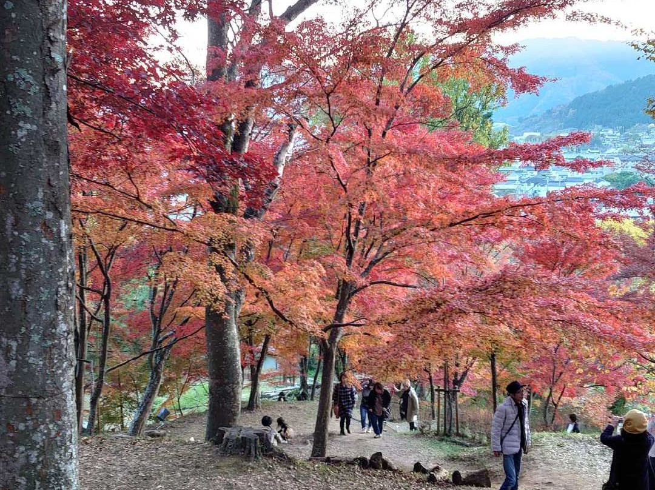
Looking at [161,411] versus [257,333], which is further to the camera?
[161,411]

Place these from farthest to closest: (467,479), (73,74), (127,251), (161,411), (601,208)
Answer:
(161,411)
(127,251)
(467,479)
(601,208)
(73,74)

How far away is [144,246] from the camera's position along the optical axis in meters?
11.8

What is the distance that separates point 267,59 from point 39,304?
489cm

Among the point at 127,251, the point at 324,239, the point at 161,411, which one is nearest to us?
the point at 324,239

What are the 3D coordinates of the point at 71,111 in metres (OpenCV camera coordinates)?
(-2.57, -1.34, 4.33)

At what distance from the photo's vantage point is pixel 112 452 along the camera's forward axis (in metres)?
5.93

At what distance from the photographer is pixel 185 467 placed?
5.21m

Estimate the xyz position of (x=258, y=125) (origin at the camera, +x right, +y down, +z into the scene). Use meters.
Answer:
(-1.35, -2.34, 8.40)

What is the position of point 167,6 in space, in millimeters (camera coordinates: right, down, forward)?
(-2027, -3019, 5461)

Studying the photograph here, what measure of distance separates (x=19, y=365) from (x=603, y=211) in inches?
259

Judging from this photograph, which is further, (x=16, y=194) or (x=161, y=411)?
(x=161, y=411)

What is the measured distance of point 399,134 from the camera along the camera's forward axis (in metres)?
7.08

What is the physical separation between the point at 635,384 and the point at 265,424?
36.7 feet

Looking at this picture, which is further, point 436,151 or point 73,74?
point 436,151

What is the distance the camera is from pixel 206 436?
23.6 feet

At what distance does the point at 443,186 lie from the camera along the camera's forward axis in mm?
6473

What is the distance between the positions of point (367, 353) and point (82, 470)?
3.89 metres

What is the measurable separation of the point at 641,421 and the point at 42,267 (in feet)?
15.4

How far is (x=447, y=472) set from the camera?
6.94 m

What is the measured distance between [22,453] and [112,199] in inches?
164

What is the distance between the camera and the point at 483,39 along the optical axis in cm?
615

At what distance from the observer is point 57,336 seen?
216 centimetres
